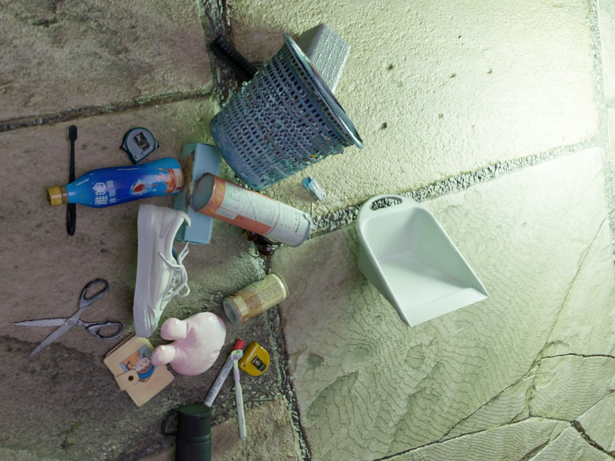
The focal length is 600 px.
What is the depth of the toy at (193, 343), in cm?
105.9
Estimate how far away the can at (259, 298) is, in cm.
113.3
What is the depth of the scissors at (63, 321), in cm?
99.5
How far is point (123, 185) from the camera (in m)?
0.953
